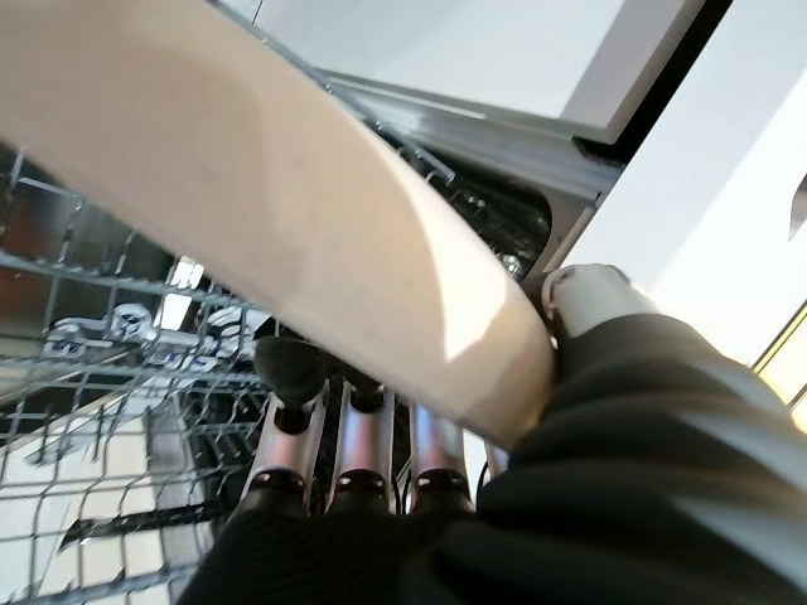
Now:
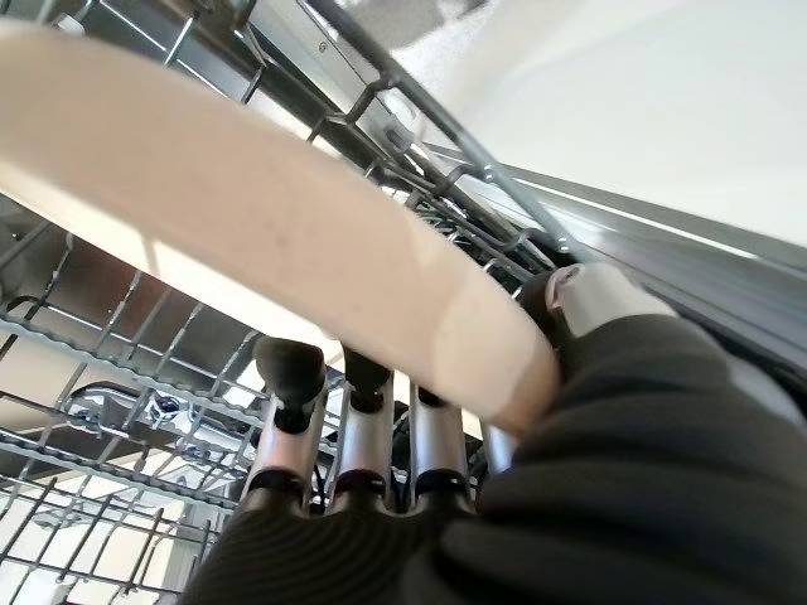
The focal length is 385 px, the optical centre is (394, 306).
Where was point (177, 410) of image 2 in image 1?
[139, 321]
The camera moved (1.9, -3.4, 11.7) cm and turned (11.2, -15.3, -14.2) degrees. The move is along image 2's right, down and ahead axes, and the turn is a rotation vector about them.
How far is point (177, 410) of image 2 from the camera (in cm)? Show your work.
In image 1: (139, 321)
Lens distortion: small
With the camera's turn undone = (139, 321) rotated by (-11.2, 15.3, 14.2) degrees = (260, 346)
Parallax in x = 260 - 177 = 83 px
Pixels from centre = 260 - 394 = -134 px
Depth = (focal length × move right - pixels from centre × move ahead) / parallax = (385 × 1.9 - (-134) × 11.7) / 83 = (731.5 - (-1567.8)) / 83 = 2299.3 / 83 = 27.7 cm
